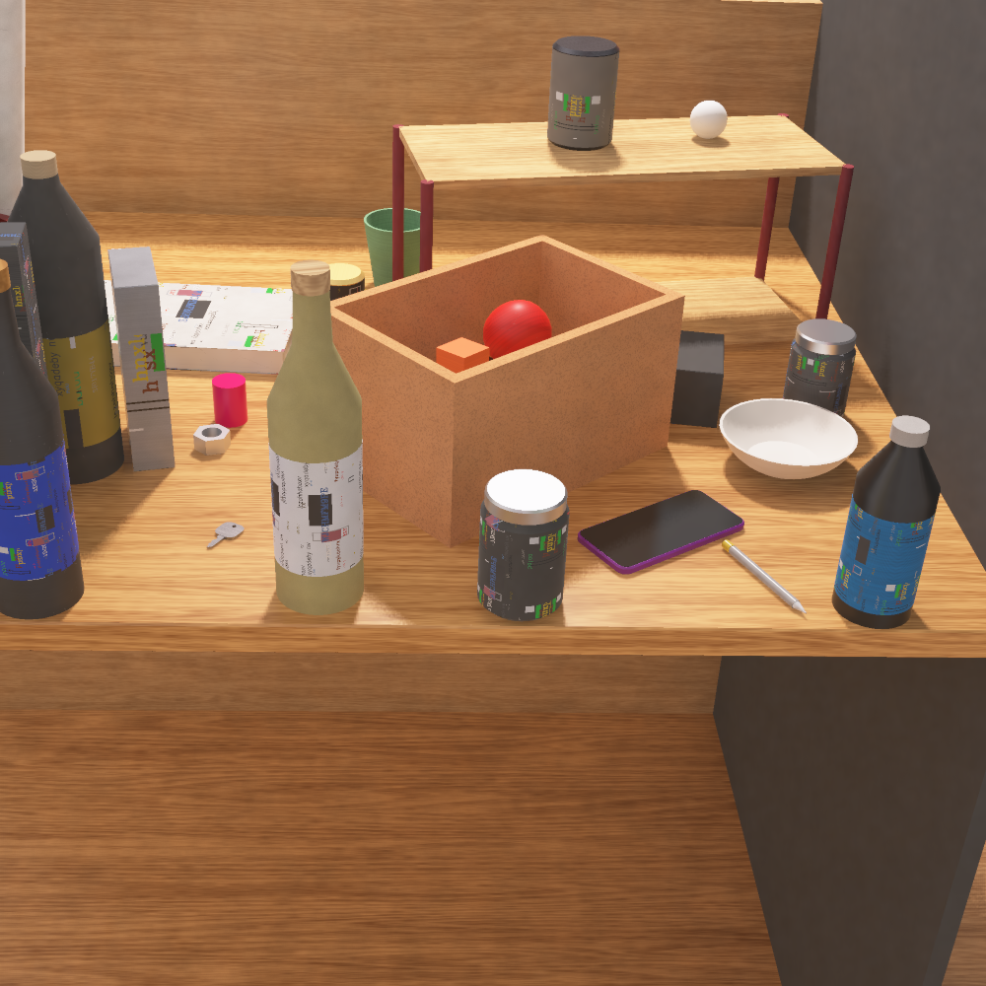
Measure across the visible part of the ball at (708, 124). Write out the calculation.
True size ≈ 4.2 cm
Edge pixels: (708, 101), (708, 138)
Size in pixels = 138 − 101 = 37 px
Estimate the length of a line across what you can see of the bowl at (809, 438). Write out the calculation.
True size ≈ 13.3 cm
Edge pixels: (724, 438), (857, 438)
Size in pixels = 857 − 724 = 133 px
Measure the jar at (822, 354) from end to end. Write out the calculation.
True size ≈ 9.1 cm
Edge pixels: (813, 403), (829, 320)
Size in pixels = √((829 − 813)² + (403 − 320)²) = 85 px
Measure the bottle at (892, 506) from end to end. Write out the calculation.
True size ≈ 18.9 cm
Edge pixels: (865, 626), (913, 417)
Size in pixels = √((913 − 865)² + (626 − 417)²) = 214 px
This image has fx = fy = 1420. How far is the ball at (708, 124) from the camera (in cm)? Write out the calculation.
Distance from the camera = focal length × true size ÷ size in pixels = 1420 × 4.2 ÷ 37 = 161.2 cm
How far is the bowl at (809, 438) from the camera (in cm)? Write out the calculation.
Distance from the camera = focal length × true size ÷ size in pixels = 1420 × 13.3 ÷ 133 = 142.0 cm
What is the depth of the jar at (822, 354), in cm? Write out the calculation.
Distance from the camera = focal length × true size ÷ size in pixels = 1420 × 9.1 ÷ 85 = 152.0 cm
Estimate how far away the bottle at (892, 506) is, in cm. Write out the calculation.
Distance from the camera = focal length × true size ÷ size in pixels = 1420 × 18.9 ÷ 214 = 125.4 cm
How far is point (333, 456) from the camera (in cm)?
113.4
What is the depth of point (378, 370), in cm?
129.5
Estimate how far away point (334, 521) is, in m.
1.166
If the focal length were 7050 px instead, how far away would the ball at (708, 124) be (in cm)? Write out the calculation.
Distance from the camera = focal length × true size ÷ size in pixels = 7050 × 4.2 ÷ 37 = 800.3 cm
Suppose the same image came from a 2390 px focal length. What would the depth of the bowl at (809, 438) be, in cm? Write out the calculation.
Distance from the camera = focal length × true size ÷ size in pixels = 2390 × 13.3 ÷ 133 = 239.0 cm
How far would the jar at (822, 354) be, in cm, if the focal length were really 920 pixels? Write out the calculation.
Distance from the camera = focal length × true size ÷ size in pixels = 920 × 9.1 ÷ 85 = 98.5 cm
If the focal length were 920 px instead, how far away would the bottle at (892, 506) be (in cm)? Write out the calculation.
Distance from the camera = focal length × true size ÷ size in pixels = 920 × 18.9 ÷ 214 = 81.3 cm
